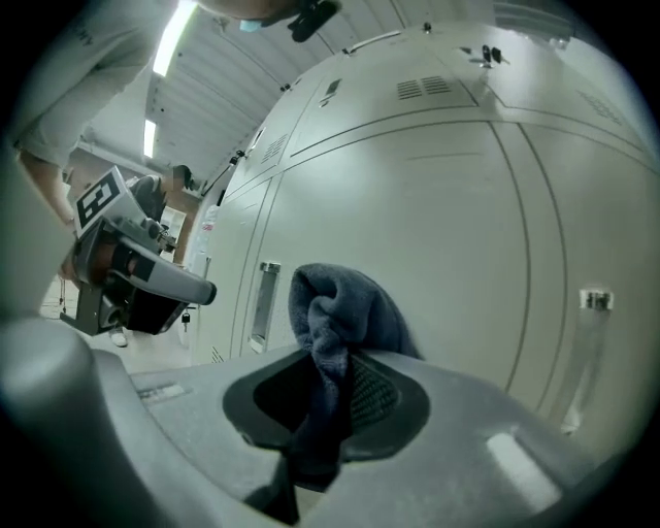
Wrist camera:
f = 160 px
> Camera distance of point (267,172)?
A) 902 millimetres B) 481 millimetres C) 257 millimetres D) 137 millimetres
C)
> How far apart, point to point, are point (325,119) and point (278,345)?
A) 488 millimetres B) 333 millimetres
B)
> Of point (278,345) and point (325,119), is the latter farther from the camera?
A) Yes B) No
A)
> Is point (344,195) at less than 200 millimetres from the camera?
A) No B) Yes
B)
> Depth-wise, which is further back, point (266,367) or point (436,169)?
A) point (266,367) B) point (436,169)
B)
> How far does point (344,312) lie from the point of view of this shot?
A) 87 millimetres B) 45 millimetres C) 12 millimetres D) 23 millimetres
A)
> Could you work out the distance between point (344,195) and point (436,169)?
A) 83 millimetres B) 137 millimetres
A)
